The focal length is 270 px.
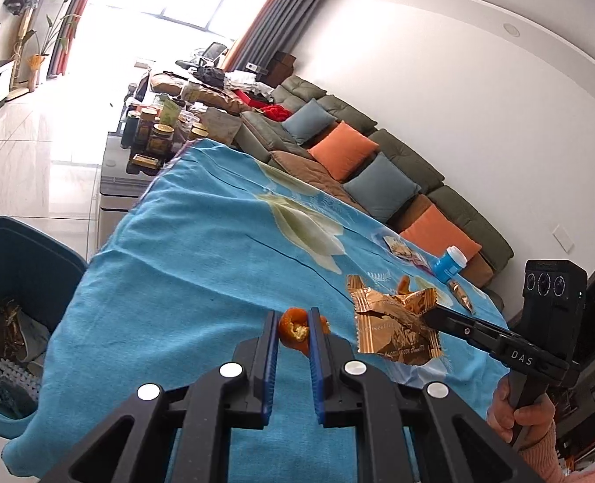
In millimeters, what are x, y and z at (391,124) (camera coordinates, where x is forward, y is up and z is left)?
(2159, 1047, -842)

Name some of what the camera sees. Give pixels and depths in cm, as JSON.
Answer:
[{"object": "blue cup", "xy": [448, 264], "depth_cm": 53.9}, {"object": "gold stick packet", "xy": [462, 292], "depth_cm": 54.0}, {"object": "blue-clothed table", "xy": [200, 250], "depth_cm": 23.9}]

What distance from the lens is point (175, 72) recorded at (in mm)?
2161

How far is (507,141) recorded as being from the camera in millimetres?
1435

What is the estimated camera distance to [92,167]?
125.5 cm

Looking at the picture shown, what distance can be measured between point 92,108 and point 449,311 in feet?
9.311

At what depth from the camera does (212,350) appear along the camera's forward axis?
170 mm

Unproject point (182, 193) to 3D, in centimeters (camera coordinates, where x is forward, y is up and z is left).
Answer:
(27.6, 5.4, 12.7)

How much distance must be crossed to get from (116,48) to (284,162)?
407.4 cm

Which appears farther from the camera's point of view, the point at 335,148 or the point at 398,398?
the point at 335,148

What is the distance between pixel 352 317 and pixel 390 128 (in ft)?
7.558

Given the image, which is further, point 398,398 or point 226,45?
point 226,45

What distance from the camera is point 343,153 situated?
1949mm

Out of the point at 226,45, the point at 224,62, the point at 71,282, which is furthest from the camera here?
the point at 226,45

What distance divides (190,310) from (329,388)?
146 mm

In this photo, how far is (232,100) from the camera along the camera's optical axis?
221.5 centimetres

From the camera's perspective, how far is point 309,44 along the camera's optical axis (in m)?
3.014

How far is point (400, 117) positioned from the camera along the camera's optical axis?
209.6 cm
